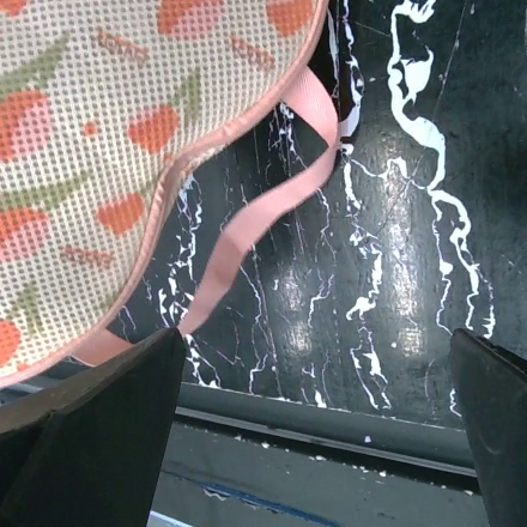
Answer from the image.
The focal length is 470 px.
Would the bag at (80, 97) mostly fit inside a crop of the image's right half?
no
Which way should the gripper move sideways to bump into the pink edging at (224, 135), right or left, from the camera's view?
left
